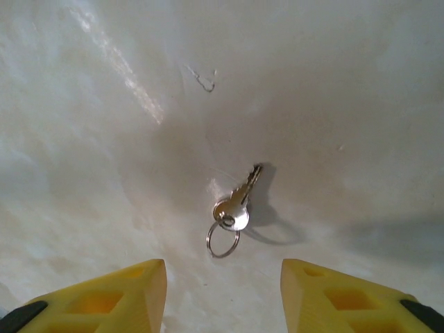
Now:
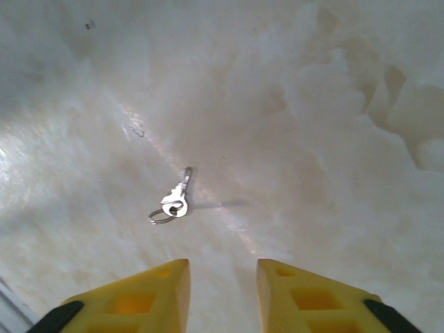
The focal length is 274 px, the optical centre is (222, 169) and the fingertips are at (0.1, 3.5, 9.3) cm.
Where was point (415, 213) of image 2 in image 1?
out of view
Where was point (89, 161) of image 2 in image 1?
[98, 114]
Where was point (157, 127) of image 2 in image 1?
[241, 81]
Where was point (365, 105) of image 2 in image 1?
out of view
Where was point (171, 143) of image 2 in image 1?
[257, 112]
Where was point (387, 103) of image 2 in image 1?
out of view
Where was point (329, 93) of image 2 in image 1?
out of view
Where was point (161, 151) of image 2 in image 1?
[239, 121]
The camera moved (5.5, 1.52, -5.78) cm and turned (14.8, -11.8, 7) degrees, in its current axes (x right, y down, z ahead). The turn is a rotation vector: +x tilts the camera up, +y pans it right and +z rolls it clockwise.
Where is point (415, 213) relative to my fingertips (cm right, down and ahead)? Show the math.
Same point in image 1: out of view, so can't triangulate
Estimated depth ≈ 12.3 cm
Right of the camera = (x − centre x) × depth ÷ focal length = (415 − 222) × 12.3 ÷ 274 = 8.7 cm
Down from the camera = (y − centre y) × depth ÷ focal length = (213 − 169) × 12.3 ÷ 274 = 2.0 cm
From the fingertips = (right, down, depth) − fingertips = (8.7, 2.0, 12.3) − (0.1, 3.5, 9.3) = (8.6, -1.5, 3.0) cm
Would the fingertips close on that exact spot? no
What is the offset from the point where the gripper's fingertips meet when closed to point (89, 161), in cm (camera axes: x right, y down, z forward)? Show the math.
Same point in image 1: (98, 114)
Lens distortion: small
With the camera's turn undone = (98, 114) rotated by (-14.8, 11.8, -7) degrees = (161, 198)
Parallax in x = 161 − 89 = 72 px
Pixels from centre = 161 − 222 = -61 px
Depth = (focal length × move right − pixels from centre × move ahead) ÷ parallax = (274 × 5.5 − (-61) × (-5.78)) ÷ 72 = (1507 − 352.58) ÷ 72 = 1154.42 ÷ 72 = 16.0 cm
Right of the camera = (x − centre x) × depth ÷ focal length = (89 − 222) × 16.0 ÷ 274 = -7.8 cm
Down from the camera = (y − centre y) × depth ÷ focal length = (161 − 169) × 16.0 ÷ 274 = -0.5 cm
From the fingertips = (right, down, depth) − fingertips = (-7.8, -0.5, 16.0) − (0.1, 3.5, 9.3) = (-7.9, -4.0, 6.7) cm
Would the fingertips close on that exact spot? no
